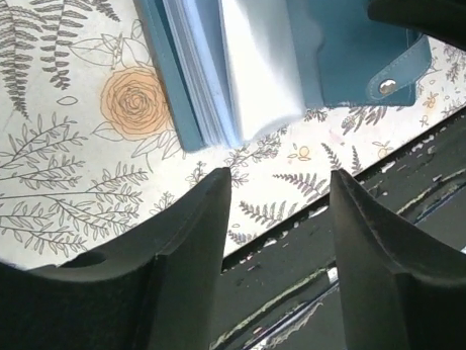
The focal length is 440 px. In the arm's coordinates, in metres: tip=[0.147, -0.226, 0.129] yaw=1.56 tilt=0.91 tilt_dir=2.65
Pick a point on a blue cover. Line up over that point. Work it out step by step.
Blue cover: at (358, 51)
Going straight down, the gripper lands at: (178, 135)
Error right in the image ~ 0.091 m
Error up in the image ~ 0.049 m
Image right, in the arm's axes = (cos(yaw), sin(yaw)) = (cos(1.56), sin(1.56)) = (0.011, 1.000)
Image up, in the arm's axes = (-sin(yaw), cos(yaw)) = (-1.000, 0.011)
Move = error right * image right + error up * image up = 0.091 * (0.011, 1.000) + 0.049 * (-1.000, 0.011) = (-0.048, 0.092) m
Target = tip + move = (0.147, -0.226) + (-0.048, 0.092) = (0.099, -0.134) m
Distance to move = sqrt((-0.048)**2 + 0.092**2) = 0.104 m
Lined up before the move (within 0.02 m)? 0.104 >= 0.02, so no
